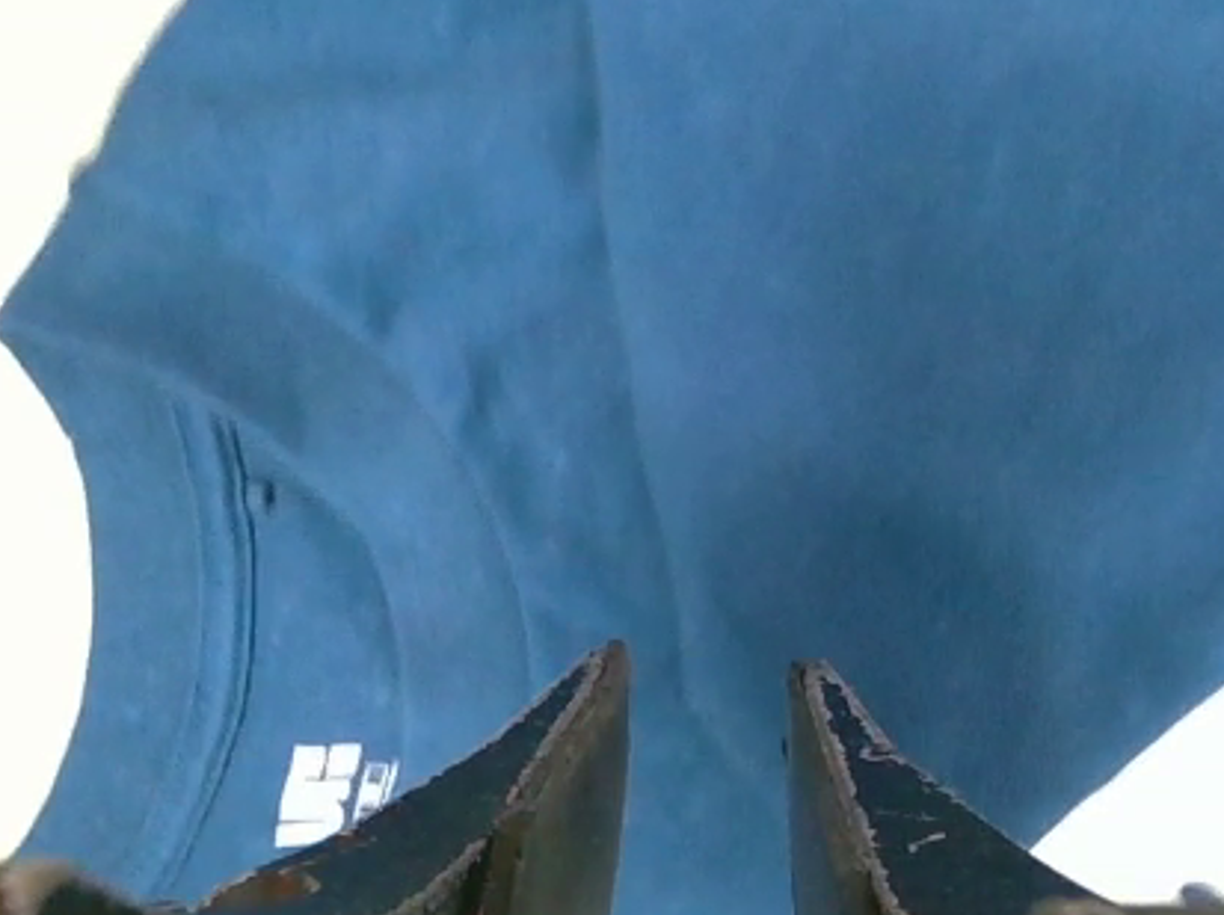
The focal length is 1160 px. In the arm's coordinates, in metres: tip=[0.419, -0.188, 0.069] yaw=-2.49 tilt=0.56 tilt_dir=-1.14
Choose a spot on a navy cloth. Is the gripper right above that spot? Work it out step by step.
Navy cloth: at (955, 270)
Spot straight below the gripper: (679, 551)
Offset right in the image ~ 0.045 m
Offset up in the image ~ 0.046 m
Image right, in the arm's axes = (cos(yaw), sin(yaw)) = (cos(-2.49), sin(-2.49)) = (-0.795, -0.606)
Image up, in the arm's axes = (-sin(yaw), cos(yaw)) = (0.606, -0.795)
Move = offset right * image right + offset up * image up = 0.045 * (-0.795, -0.606) + 0.046 * (0.606, -0.795) = (-0.008, -0.064) m
New position = tip + move = (0.419, -0.188) + (-0.008, -0.064) = (0.411, -0.252) m
Distance to move = sqrt((-0.008)**2 + (-0.064)**2) = 0.064 m
Lined up (within 0.02 m)? 0.064 >= 0.02, so no
